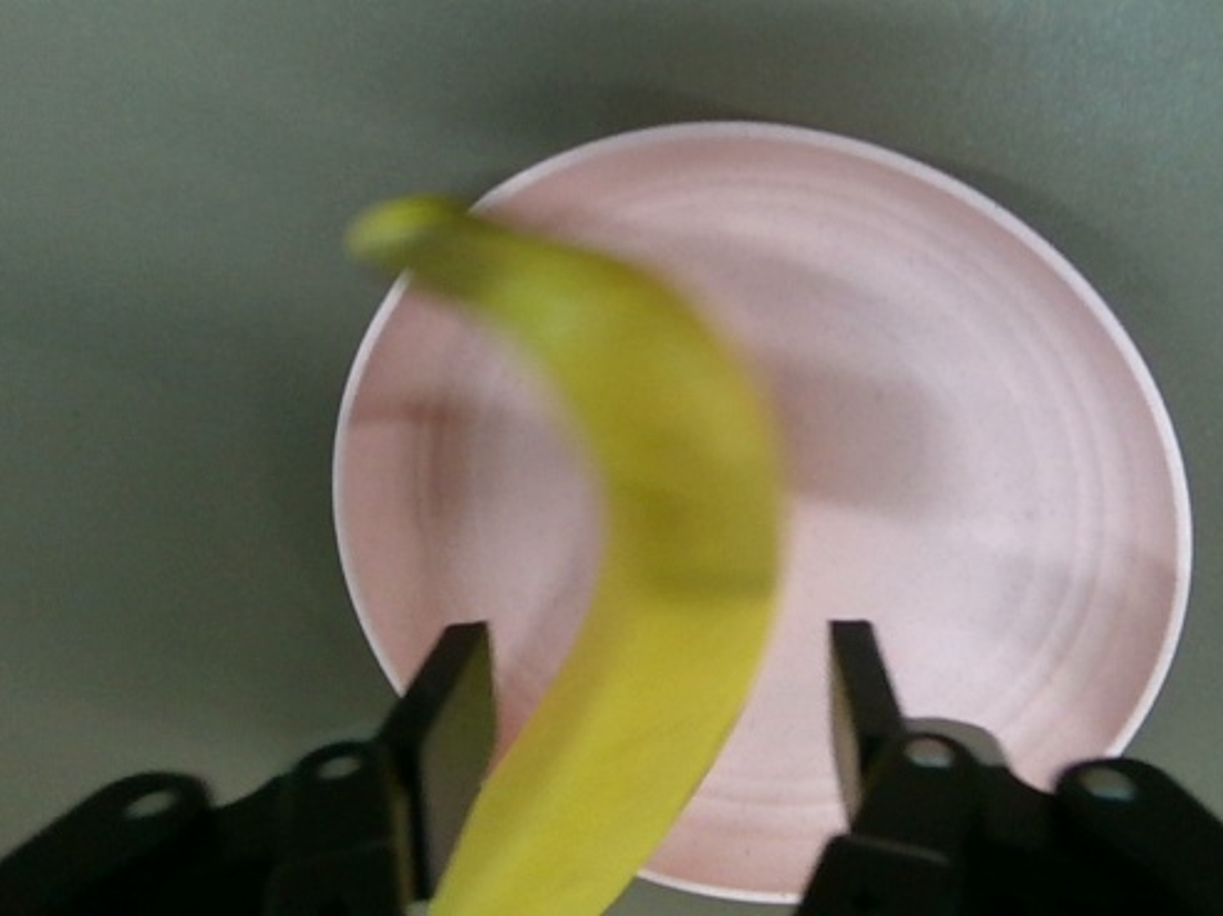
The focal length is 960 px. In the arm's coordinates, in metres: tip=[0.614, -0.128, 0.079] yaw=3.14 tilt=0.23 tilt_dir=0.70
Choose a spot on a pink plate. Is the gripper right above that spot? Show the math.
Pink plate: at (991, 445)
Going straight down, the gripper lands at: (709, 542)
Gap right in the image ≈ 0.061 m
Gap up in the image ≈ 0.017 m
Image right, in the arm's axes = (cos(yaw), sin(yaw)) = (cos(3.14), sin(3.14)) = (-1.000, 0.002)
Image up, in the arm's axes = (-sin(yaw), cos(yaw)) = (-0.002, -1.000)
Move = gap right × image right + gap up × image up = 0.061 × (-1.000, 0.002) + 0.017 × (-0.002, -1.000) = (-0.061, -0.017) m
New position = tip + move = (0.614, -0.128) + (-0.061, -0.017) = (0.553, -0.145) m
Length of the move = √((-0.061)² + (-0.017)²) = 0.063 m
Lined up (within 0.02 m)? 0.063 ≥ 0.02, so no
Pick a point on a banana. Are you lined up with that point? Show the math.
Banana: at (646, 547)
Going straight down, the gripper lands at: (709, 542)
Gap right in the image ≈ -0.014 m
Gap up in the image ≈ -0.002 m
Image right, in the arm's axes = (cos(yaw), sin(yaw)) = (cos(3.14), sin(3.14)) = (-1.000, 0.002)
Image up, in the arm's axes = (-sin(yaw), cos(yaw)) = (-0.002, -1.000)
Move = gap right × image right + gap up × image up = -0.014 × (-1.000, 0.002) + (-0.002) × (-0.002, -1.000) = (0.014, 0.002) m
New position = tip + move = (0.614, -0.128) + (0.014, 0.002) = (0.628, -0.126) m
Length of the move = √(0.014² + 0.002²) = 0.014 m
Lined up (within 0.02 m)? 0.014 < 0.02, so yes
